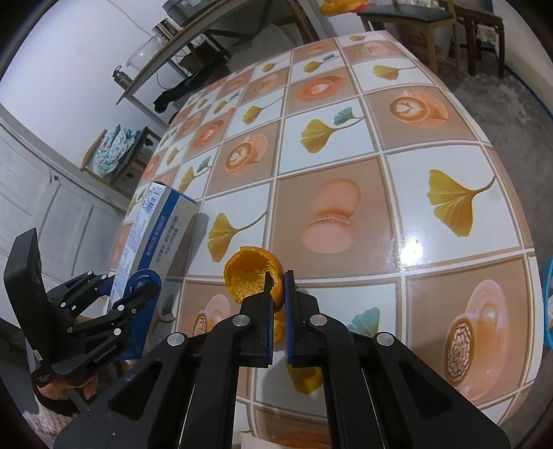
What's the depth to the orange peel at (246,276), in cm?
Depth: 12.7 centimeters.
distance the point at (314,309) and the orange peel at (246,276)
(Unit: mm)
~56 millimeters
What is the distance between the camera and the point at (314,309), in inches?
3.3 inches or so.
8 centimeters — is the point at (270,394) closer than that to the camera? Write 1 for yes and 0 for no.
0
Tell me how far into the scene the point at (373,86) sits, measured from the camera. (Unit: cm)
Roughly 18.8 centimeters from the viewpoint.
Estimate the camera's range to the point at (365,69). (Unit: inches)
Approximately 8.2 inches.
